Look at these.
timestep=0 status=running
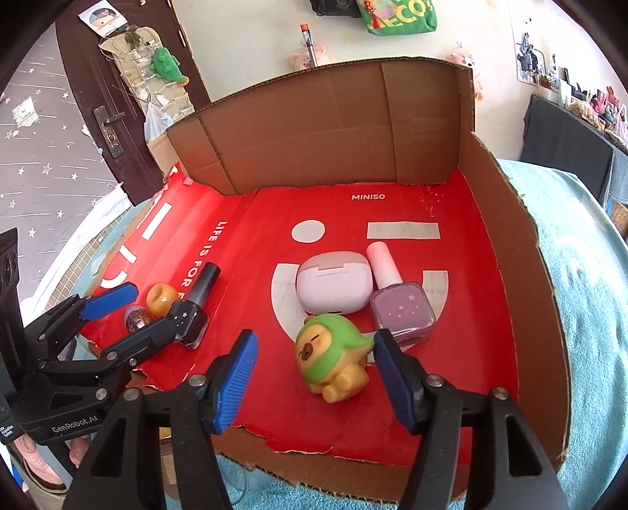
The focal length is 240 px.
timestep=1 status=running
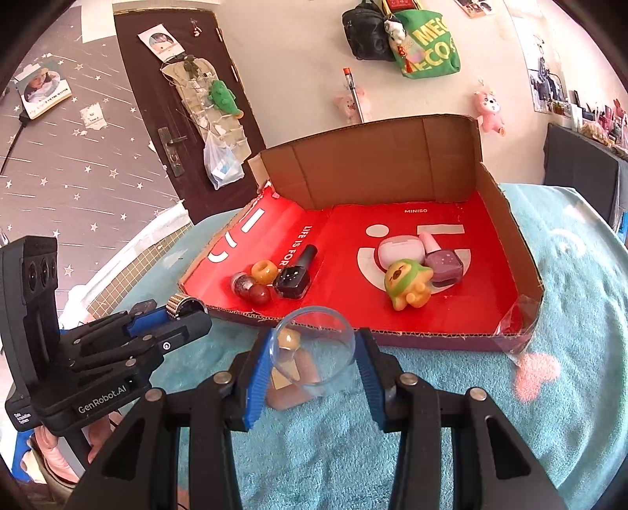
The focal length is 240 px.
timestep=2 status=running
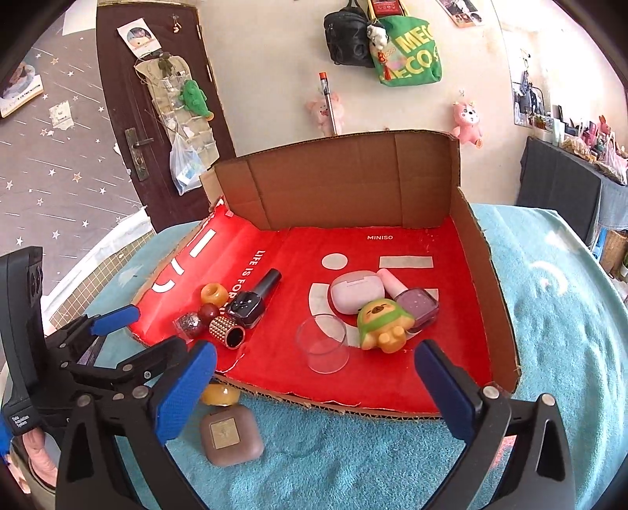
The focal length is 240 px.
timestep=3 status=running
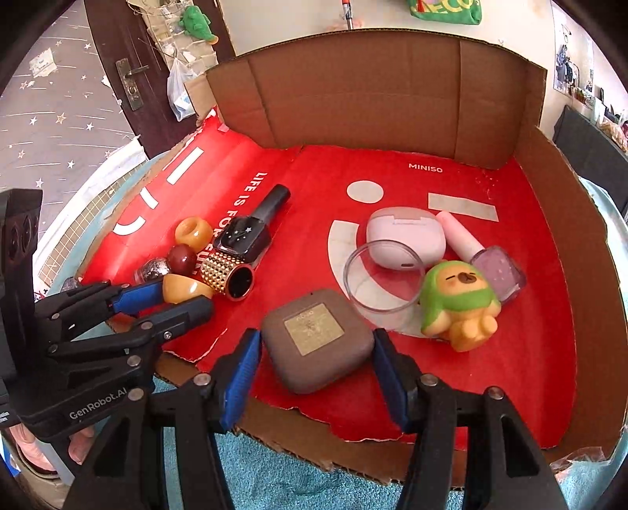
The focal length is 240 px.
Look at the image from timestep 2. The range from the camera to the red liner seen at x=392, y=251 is 11.5 inches.
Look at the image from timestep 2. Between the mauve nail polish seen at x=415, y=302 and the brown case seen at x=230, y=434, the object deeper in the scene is the mauve nail polish.
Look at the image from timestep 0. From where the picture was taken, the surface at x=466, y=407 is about 2.5 inches away.
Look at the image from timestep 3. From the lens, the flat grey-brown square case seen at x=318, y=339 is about 4.2 inches away.
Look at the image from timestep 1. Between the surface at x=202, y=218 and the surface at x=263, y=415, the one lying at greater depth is the surface at x=202, y=218.
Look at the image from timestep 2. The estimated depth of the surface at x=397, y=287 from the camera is 8.6 inches.
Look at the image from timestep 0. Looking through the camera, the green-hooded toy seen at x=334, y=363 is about 4.3 inches away.
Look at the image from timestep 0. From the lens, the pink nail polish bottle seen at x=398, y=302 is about 5.3 inches away.
